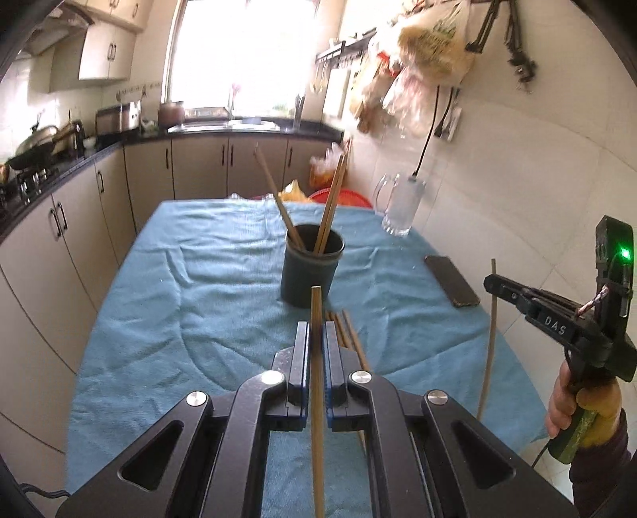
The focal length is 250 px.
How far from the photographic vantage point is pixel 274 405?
69 mm

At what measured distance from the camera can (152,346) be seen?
0.817 ft

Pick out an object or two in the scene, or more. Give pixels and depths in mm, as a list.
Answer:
- dark round holder (311,271): 319 mm
- blue tablecloth (199,303): 327 mm

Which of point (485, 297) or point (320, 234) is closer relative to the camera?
point (320, 234)

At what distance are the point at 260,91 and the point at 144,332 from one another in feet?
6.67

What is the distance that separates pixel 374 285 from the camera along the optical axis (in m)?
0.44

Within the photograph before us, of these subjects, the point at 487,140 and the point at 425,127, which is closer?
the point at 487,140

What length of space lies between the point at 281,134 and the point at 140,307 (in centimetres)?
134.7

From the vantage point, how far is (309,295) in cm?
34.7

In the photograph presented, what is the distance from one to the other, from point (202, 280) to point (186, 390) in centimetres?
18.8

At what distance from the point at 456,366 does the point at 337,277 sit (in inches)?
10.09

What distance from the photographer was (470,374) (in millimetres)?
298

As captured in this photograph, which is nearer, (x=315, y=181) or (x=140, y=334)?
(x=140, y=334)

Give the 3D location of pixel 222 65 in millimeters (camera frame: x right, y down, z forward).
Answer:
(-759, -1609, 1370)

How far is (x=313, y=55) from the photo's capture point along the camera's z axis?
1398 millimetres

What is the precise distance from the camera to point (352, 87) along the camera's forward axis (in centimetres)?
107.4

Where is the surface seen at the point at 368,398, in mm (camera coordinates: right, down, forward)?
(17, 43, 69)

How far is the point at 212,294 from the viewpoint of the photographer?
0.35 metres
